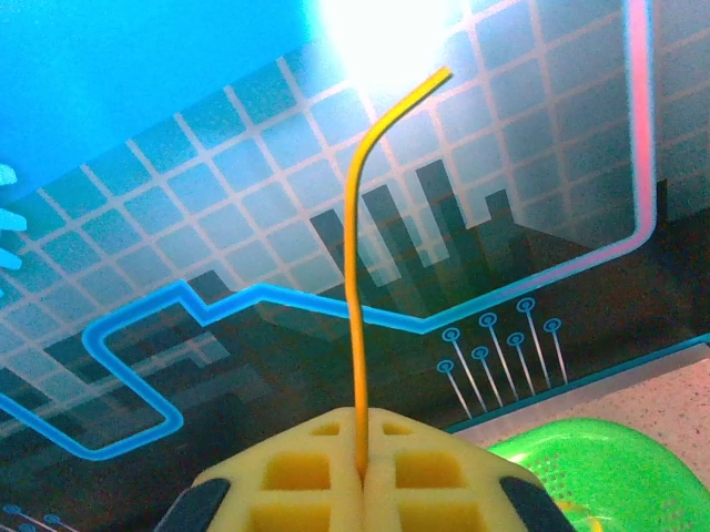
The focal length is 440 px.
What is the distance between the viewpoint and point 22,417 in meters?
0.414

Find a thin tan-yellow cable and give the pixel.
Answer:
(352,277)

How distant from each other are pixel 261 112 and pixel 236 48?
1.54 inches

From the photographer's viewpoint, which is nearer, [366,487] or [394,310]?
[366,487]

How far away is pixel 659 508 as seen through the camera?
0.301 meters

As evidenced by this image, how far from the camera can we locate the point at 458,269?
1.207ft

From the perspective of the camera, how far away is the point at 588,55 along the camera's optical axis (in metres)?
0.277

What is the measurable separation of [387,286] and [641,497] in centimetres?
24.1

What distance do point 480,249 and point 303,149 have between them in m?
0.166

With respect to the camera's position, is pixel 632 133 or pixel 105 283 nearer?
pixel 632 133

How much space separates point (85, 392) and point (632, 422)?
52.9cm

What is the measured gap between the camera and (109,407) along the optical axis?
1.374 ft

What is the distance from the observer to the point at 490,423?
18.84 inches

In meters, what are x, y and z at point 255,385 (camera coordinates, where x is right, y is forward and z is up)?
(-0.098, 0.423, -0.112)

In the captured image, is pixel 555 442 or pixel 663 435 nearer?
pixel 555 442

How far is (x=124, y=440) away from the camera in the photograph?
0.449 meters

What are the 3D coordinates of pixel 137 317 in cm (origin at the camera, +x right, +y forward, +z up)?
(-18.4, 36.1, -3.9)

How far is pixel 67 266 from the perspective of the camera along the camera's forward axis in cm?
32.8
